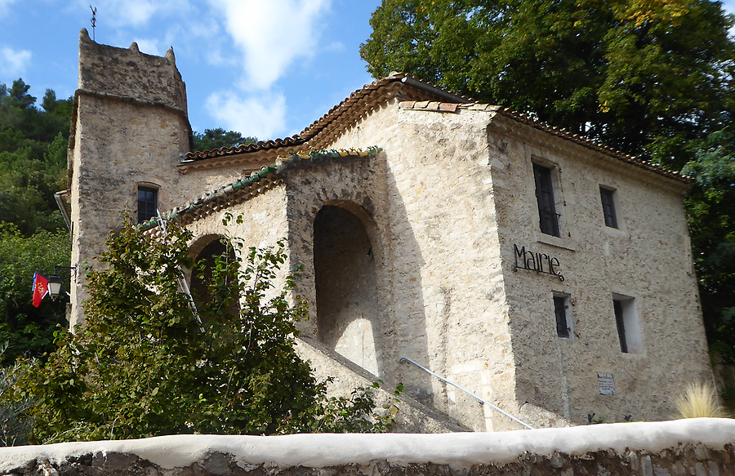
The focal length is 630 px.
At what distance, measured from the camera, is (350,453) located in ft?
10.4

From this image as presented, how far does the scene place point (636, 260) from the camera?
42.4 ft

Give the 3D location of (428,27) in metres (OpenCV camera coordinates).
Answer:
(1.92, -6.64, 19.95)

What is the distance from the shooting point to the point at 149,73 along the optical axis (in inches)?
634

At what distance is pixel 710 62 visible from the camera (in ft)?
53.5

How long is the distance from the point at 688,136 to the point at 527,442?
1466cm

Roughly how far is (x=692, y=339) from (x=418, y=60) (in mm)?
11084

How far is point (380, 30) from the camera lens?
2072 cm

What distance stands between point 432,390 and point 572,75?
11010 millimetres

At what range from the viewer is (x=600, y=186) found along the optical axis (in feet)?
42.4

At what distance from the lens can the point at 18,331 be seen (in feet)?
64.8

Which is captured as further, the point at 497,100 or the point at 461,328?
the point at 497,100

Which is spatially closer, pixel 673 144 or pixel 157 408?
pixel 157 408

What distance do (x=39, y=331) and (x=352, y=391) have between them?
1538 cm

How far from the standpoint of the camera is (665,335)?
12.8 metres

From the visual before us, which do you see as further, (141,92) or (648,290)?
(141,92)

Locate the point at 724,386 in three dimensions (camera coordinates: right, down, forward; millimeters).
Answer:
(7736, 3218, 13703)

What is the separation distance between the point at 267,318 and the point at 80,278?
31.1 feet

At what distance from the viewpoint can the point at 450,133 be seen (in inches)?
447

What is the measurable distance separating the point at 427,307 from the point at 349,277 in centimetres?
241

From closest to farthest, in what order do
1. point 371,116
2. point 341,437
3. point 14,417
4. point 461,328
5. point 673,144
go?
point 341,437, point 14,417, point 461,328, point 371,116, point 673,144

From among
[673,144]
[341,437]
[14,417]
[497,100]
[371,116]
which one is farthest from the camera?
[497,100]

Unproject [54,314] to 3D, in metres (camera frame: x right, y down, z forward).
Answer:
(-9.97, 2.44, 20.14)
